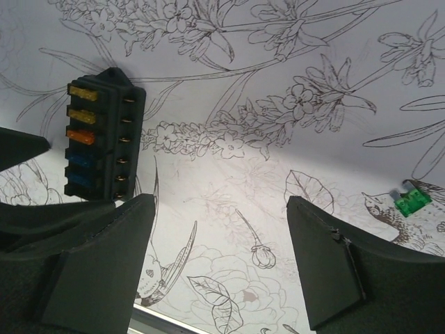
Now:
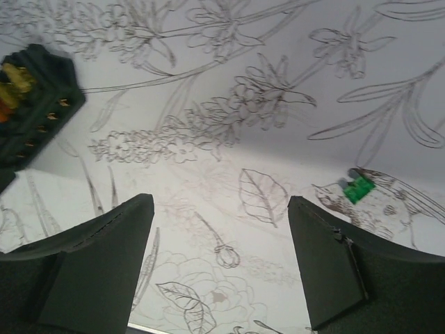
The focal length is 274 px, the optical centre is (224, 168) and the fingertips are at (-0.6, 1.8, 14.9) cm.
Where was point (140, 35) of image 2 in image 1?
[201, 28]
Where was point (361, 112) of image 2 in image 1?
[424, 122]
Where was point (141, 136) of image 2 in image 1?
[190, 129]
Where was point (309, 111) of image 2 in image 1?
[367, 117]
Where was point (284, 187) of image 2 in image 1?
[331, 192]
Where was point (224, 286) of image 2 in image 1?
[257, 286]
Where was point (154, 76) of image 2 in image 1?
[210, 70]
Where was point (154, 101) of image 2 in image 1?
[208, 95]
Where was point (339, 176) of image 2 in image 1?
[392, 187]
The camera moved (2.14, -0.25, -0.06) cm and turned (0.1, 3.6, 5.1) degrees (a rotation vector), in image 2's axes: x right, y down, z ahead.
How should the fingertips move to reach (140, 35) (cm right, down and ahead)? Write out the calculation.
In image 1: (201, 28)
Lens distortion: small
Corrected for the turn = (201, 28) rotated by (-0.1, -3.6, -5.1) degrees = (171, 31)
Shift in x = 171 - 140 = 31 px
Pixels from centre = 171 - 224 = -53 px
Depth = (focal length * move right - pixels from centre * move ahead) / shift = (274 * 2.14 - (-53) * (-0.06)) / 31 = (586.36 - 3.18) / 31 = 583.18 / 31 = 18.8 cm
Right of the camera = (x - centre x) * depth / focal length = (140 - 224) * 18.8 / 274 = -5.8 cm
Down from the camera = (y - centre y) * depth / focal length = (35 - 168) * 18.8 / 274 = -9.1 cm
Offset = (right, down, depth) - fingertips = (-5.8, -9.1, 18.8) - (-0.6, 1.8, 14.9) = (-5.2, -10.9, 3.9) cm
If I closed now, would that point be between the fingertips? no
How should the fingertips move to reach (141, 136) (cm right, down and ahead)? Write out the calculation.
In image 1: (190, 129)
Lens distortion: small
Corrected for the turn = (190, 129) rotated by (-0.1, -3.6, -5.1) degrees = (169, 133)
Shift in x = 169 - 141 = 28 px
Pixels from centre = 169 - 224 = -55 px
Depth = (focal length * move right - pixels from centre * move ahead) / shift = (274 * 2.14 - (-55) * (-0.06)) / 28 = (586.36 - 3.3) / 28 = 583.06 / 28 = 20.8 cm
Right of the camera = (x - centre x) * depth / focal length = (141 - 224) * 20.8 / 274 = -6.3 cm
Down from the camera = (y - centre y) * depth / focal length = (136 - 168) * 20.8 / 274 = -2.4 cm
Offset = (right, down, depth) - fingertips = (-6.3, -2.4, 20.8) - (-0.6, 1.8, 14.9) = (-5.7, -4.2, 5.9) cm
If I closed now, would that point be between the fingertips? no
